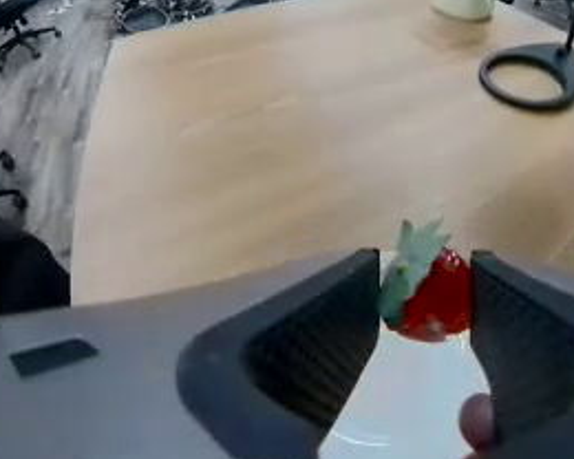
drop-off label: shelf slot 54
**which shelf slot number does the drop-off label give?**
the label gives shelf slot 54.

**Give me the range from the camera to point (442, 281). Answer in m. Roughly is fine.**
About 0.11 meters.

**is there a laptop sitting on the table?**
no, there's no laptop on the table.

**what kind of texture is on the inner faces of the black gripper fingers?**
fine ridges

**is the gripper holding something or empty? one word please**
holding

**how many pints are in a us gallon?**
8 pints

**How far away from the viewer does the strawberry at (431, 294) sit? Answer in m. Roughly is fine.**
About 0.11 meters.

